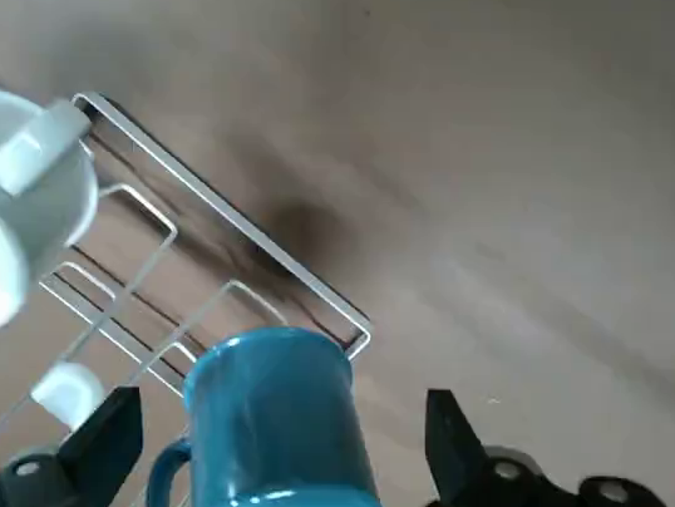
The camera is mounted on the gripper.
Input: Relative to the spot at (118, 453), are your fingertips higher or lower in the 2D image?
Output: Higher
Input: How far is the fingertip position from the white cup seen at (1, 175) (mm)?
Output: 113
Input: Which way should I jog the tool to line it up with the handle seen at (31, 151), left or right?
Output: left
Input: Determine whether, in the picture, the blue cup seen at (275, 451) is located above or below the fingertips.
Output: Below
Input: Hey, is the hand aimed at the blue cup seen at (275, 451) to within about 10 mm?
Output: No
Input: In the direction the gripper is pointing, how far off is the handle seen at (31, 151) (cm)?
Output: 0.7
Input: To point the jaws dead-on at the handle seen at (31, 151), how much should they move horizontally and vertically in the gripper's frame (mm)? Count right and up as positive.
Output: (-81, 78)
